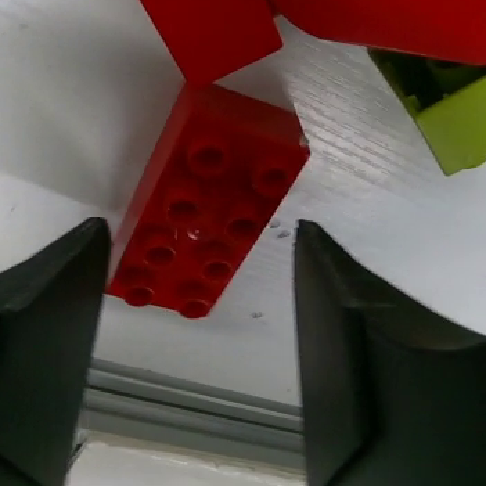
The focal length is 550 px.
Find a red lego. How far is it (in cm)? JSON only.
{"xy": [230, 154], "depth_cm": 12.3}
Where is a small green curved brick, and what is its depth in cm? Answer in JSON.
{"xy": [470, 111], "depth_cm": 10.9}
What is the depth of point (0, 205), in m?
0.155
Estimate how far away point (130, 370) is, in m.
0.206
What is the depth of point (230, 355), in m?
0.204
